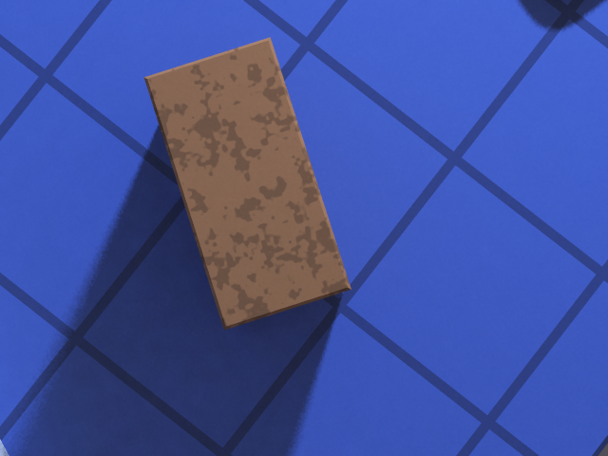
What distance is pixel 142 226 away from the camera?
39.5 centimetres

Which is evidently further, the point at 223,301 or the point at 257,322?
the point at 257,322

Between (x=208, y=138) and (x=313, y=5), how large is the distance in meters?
0.079

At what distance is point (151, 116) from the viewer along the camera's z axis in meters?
0.397

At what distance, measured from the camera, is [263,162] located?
339mm

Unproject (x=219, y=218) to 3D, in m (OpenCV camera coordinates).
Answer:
(-0.022, -0.002, 0.338)

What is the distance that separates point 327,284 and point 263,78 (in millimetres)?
56

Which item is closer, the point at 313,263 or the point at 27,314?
the point at 313,263

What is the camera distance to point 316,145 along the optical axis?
39.6 cm

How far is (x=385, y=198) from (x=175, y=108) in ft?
0.274

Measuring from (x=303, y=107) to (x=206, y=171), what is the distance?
0.067 meters

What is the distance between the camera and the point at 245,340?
394mm

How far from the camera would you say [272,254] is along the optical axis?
33.8 cm

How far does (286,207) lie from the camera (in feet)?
1.110

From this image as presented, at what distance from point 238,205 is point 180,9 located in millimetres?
88

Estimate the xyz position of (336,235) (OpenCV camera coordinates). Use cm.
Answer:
(1.0, 0.2, 39.5)

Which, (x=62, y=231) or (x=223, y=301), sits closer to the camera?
(x=223, y=301)

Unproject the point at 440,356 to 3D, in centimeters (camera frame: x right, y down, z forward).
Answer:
(4.1, 3.9, 39.4)

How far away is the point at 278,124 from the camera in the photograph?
339 mm

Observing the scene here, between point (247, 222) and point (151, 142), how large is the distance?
0.231 feet

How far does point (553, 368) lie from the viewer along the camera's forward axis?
39.4cm
